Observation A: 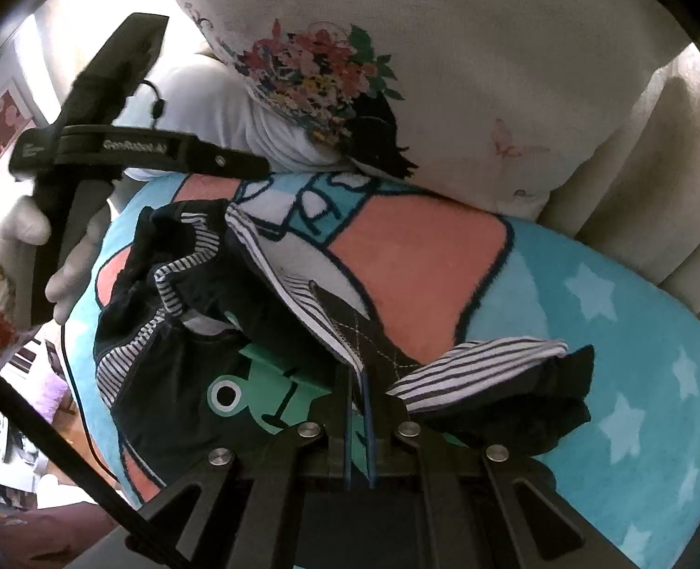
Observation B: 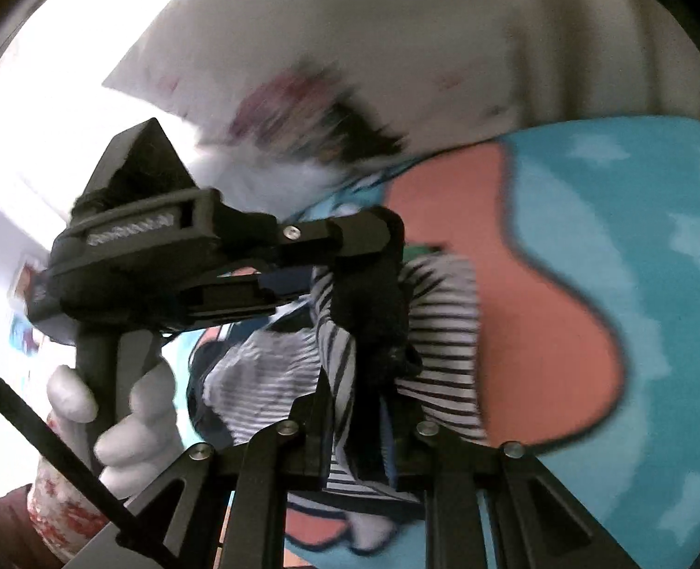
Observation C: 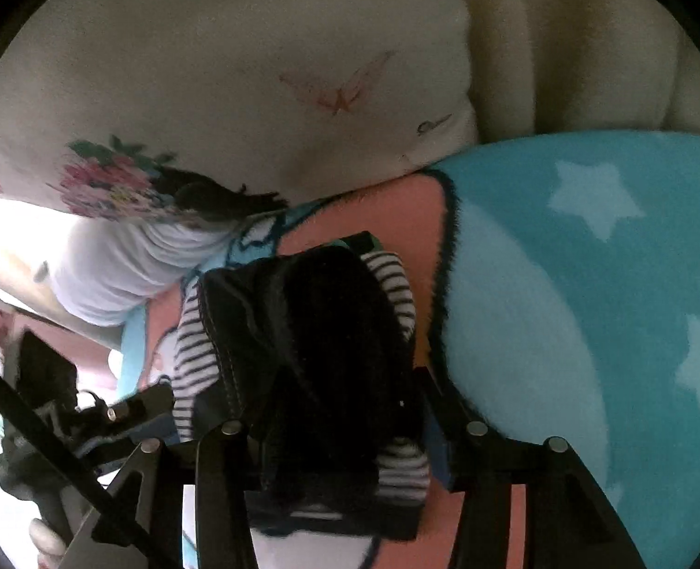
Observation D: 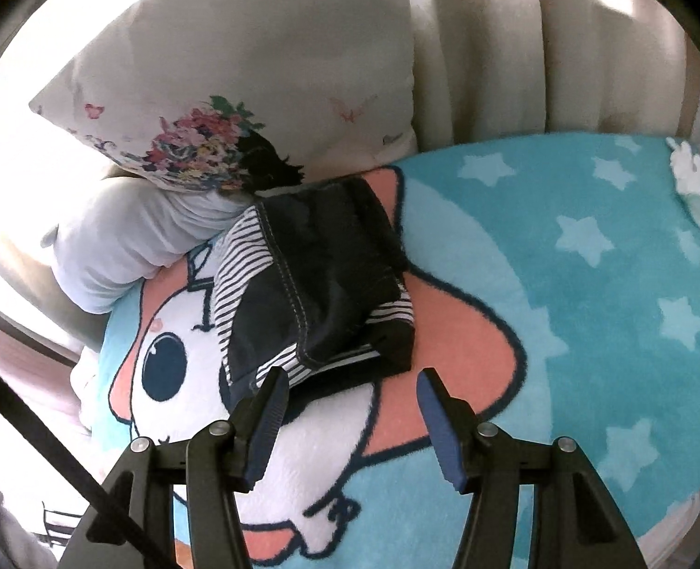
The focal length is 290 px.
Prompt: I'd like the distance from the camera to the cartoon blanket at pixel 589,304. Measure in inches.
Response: About 6.0 inches.

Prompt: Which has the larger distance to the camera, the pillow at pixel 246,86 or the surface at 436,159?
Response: The surface at 436,159.

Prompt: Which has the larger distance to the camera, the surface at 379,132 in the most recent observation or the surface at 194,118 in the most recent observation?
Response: The surface at 379,132 in the most recent observation.

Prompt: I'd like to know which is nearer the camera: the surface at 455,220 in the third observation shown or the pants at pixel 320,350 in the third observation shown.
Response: The pants at pixel 320,350 in the third observation shown.

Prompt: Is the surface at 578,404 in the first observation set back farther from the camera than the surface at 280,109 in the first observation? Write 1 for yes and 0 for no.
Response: 0

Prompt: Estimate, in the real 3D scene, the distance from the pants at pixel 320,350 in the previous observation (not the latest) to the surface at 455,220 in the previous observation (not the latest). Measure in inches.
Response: About 4.0 inches.

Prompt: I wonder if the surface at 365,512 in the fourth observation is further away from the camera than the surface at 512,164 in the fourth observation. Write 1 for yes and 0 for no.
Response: 0

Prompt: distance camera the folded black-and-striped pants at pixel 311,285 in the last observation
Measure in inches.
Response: About 7.1 inches.

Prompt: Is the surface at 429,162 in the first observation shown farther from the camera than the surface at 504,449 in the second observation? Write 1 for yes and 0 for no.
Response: 1

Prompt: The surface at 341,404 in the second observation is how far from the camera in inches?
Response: About 3.6 inches.

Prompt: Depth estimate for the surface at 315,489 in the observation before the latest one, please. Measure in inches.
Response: About 3.5 inches.

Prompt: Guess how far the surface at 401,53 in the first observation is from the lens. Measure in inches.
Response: About 4.2 inches.

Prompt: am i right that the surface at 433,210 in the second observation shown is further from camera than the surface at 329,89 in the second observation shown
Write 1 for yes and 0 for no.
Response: 1

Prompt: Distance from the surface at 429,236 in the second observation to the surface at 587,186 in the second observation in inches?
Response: About 5.6 inches.

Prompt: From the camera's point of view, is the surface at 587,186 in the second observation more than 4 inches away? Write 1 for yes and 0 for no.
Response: 1

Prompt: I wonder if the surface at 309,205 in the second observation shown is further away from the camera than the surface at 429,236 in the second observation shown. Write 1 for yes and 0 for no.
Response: 1

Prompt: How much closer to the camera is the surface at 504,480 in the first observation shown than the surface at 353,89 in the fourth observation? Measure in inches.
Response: 4.7 inches.

